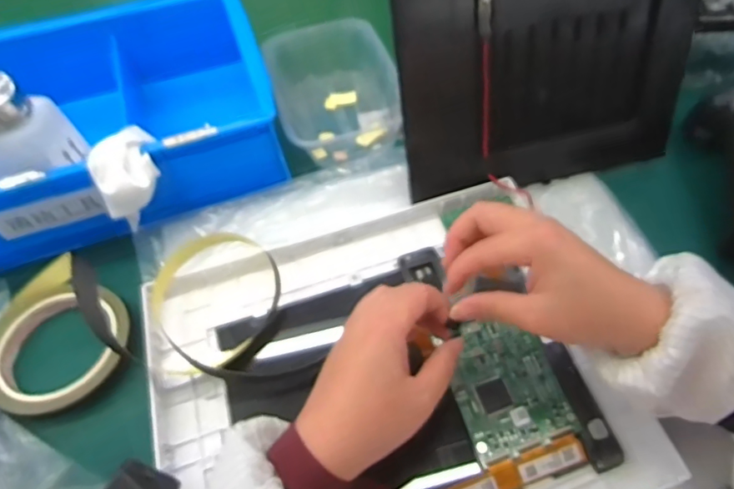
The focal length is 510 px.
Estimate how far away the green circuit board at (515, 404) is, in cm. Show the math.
Edges: (465, 323), (516, 455)
True size ≈ 9.6 cm
Apparent size = √((516 - 465)² + (455 - 323)²) = 142 px
Depth = focal length × true size / apparent size = 510 × 9.6 / 142 = 34.5 cm
